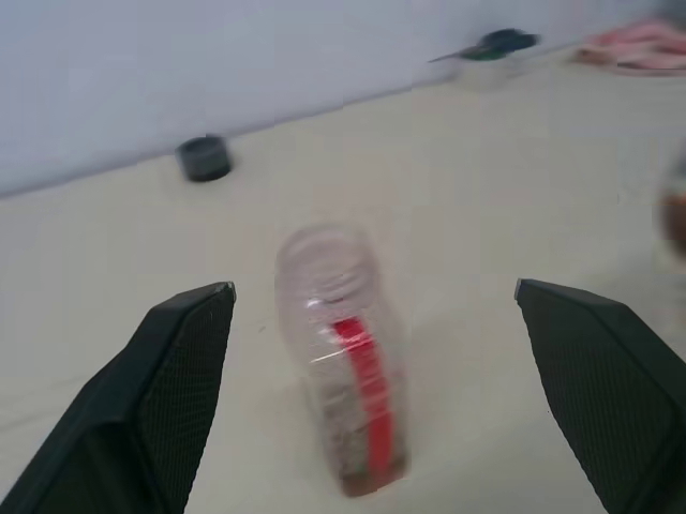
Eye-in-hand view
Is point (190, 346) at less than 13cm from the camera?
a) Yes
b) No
a)
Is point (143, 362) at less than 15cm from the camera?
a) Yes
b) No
a)
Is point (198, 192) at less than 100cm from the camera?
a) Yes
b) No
a)
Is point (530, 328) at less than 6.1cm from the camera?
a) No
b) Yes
a)
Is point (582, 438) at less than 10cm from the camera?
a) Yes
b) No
a)
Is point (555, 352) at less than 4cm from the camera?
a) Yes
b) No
b)
